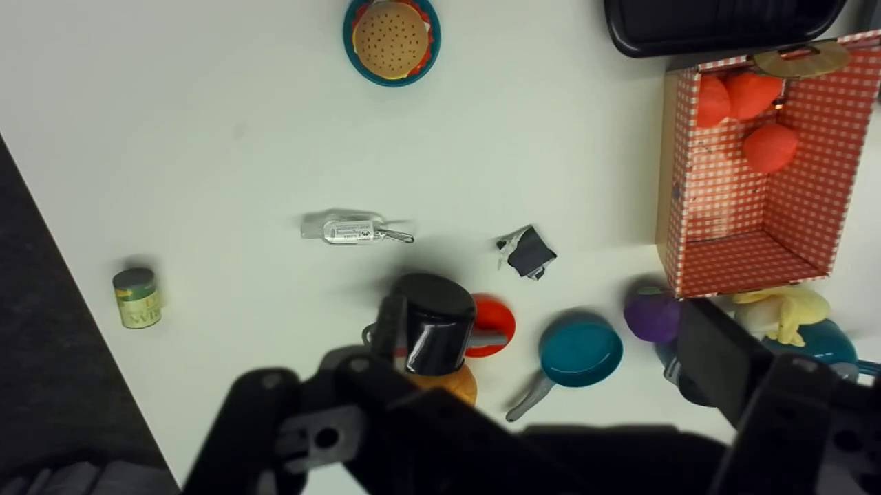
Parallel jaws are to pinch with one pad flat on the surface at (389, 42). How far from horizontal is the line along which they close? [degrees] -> About 86°.
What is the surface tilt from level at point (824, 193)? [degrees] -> About 84°.
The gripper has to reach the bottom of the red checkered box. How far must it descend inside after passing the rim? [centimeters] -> About 10 cm.
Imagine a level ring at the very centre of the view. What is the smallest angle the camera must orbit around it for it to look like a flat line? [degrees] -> About 61°.
